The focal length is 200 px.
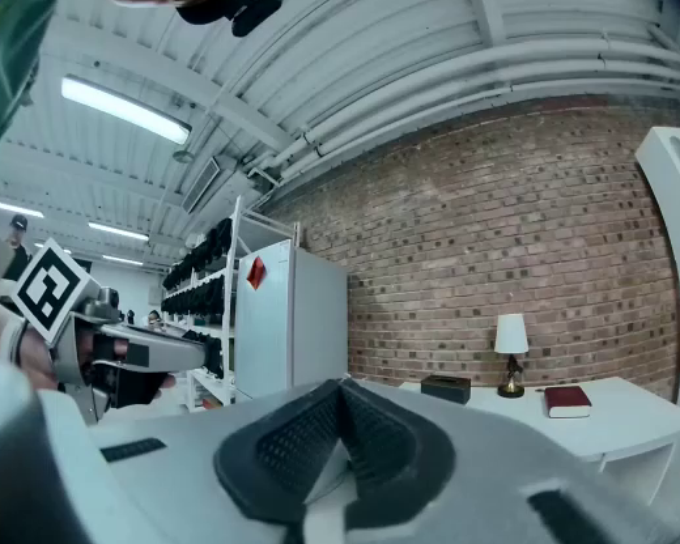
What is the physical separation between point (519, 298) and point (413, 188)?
0.946 meters

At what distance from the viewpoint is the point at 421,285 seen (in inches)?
44.71

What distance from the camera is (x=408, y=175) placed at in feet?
4.341

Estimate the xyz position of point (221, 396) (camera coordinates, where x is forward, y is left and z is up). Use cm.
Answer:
(106.2, 79.9, -83.5)

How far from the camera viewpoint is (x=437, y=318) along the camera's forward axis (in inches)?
41.09

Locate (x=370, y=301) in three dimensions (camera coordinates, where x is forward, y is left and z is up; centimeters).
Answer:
(131.2, -20.8, -19.8)

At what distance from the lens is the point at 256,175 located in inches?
78.49

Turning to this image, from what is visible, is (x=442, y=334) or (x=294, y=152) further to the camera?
(x=294, y=152)

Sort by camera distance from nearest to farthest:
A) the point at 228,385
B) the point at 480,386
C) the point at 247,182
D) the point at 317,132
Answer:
1. the point at 480,386
2. the point at 228,385
3. the point at 317,132
4. the point at 247,182

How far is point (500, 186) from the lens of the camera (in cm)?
95.0

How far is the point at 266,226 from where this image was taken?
153.2cm

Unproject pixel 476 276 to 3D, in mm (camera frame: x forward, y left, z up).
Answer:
(962, -750, -18)

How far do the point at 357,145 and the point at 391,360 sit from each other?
1.745 meters

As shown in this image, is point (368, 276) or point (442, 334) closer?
point (442, 334)

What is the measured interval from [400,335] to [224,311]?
1.126 meters

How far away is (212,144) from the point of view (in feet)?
5.698

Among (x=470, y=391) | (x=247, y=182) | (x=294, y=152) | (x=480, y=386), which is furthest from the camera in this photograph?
(x=247, y=182)

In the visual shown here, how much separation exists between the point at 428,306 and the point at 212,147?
259.2 cm

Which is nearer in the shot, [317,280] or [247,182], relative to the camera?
[317,280]

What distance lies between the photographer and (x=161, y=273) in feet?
15.081

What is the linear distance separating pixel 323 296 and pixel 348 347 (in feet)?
1.546

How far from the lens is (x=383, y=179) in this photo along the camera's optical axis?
1.439 meters

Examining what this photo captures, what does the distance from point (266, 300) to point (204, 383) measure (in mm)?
1054
